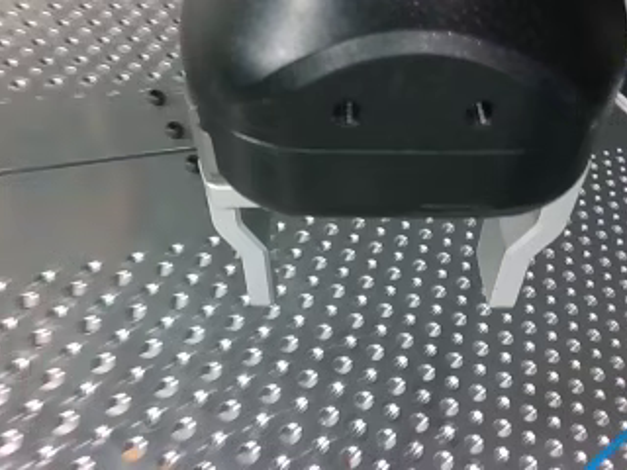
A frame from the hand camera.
By my estimate, point column 551, row 427 is thirty centimetres from the camera.
The front-to-back separation from point column 4, row 357 back to point column 169, row 171 is ten centimetres.
From where the picture was taken, point column 616, row 308 is about thirty-seven centimetres away.
By my estimate, point column 500, row 329 is thirty-three centimetres from the camera.
By my estimate, point column 414, row 371 is twenty-nine centimetres from the camera.
Point column 514, row 335 appears at a camera distance of thirty-three centimetres.
